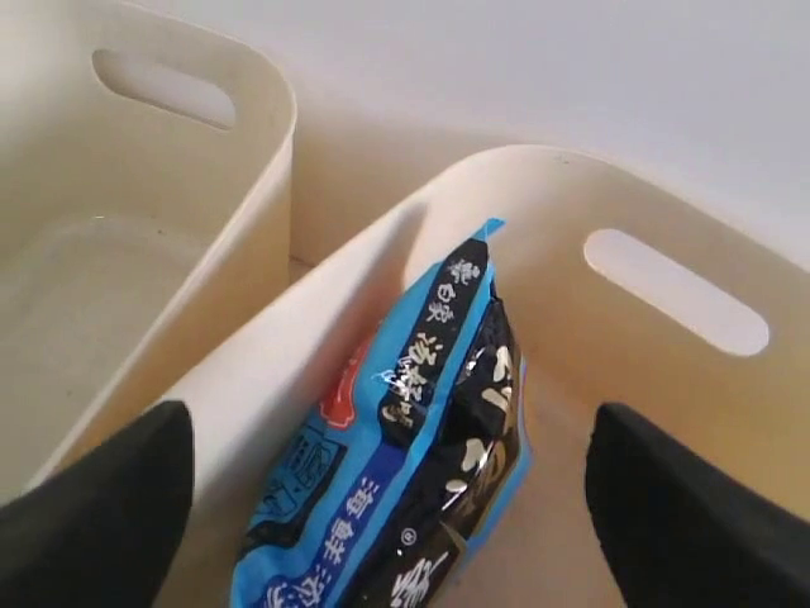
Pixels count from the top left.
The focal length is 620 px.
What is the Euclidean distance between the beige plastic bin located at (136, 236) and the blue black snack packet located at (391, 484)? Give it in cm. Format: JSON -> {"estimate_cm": 24.9}
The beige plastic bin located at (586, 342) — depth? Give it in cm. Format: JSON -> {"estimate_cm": 29.1}
